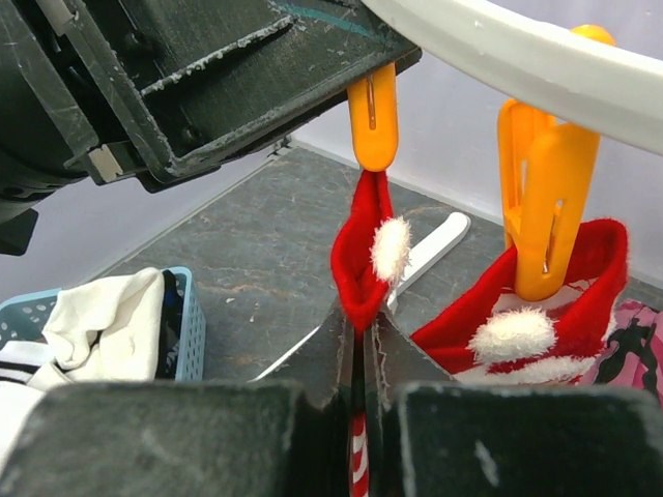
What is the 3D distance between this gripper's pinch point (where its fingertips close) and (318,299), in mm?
422

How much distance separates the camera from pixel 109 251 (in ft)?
2.37

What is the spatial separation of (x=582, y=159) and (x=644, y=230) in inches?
20.98

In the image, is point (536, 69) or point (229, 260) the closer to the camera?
point (536, 69)

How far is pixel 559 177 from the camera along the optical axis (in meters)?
0.10

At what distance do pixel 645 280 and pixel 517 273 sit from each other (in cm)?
52.8

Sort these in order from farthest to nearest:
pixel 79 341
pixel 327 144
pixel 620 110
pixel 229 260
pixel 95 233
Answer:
pixel 327 144
pixel 95 233
pixel 229 260
pixel 79 341
pixel 620 110

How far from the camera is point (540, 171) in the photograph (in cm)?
9.9

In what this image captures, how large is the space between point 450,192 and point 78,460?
2.260 feet

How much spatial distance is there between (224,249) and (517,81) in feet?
1.98

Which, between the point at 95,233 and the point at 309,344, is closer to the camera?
the point at 309,344

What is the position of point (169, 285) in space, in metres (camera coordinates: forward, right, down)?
(0.495, -0.173, 0.040)

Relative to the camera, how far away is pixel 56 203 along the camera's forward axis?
2.116 ft

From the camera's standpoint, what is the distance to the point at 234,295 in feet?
1.94

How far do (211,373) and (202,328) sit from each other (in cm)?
5.3

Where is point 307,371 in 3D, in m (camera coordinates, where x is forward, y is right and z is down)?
(0.082, -0.004, 0.022)

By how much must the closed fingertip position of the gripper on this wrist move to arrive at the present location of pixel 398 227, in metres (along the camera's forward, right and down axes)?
(-0.027, 0.009, -0.023)

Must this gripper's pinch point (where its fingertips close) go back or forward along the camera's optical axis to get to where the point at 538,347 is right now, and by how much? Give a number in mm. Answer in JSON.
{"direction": "back", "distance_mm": 38}

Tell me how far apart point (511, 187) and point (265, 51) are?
0.08m

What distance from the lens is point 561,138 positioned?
0.09 m

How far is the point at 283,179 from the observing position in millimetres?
769

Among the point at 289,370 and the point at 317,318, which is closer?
the point at 289,370

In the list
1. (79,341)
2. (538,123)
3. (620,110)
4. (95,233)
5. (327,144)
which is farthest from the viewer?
(327,144)

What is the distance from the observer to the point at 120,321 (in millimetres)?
399

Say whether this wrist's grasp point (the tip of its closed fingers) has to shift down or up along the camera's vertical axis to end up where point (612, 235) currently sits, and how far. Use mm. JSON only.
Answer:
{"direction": "up", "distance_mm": 21}

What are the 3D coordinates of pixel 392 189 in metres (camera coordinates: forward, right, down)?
(0.715, 0.099, -0.094)

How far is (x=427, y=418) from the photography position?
0.03 m
